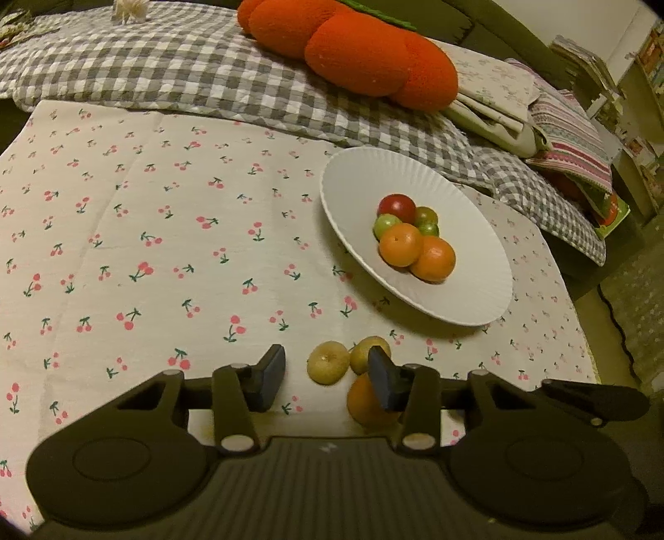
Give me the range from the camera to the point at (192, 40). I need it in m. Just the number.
0.280

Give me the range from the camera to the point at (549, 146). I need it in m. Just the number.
0.488

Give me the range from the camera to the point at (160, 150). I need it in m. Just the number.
0.251

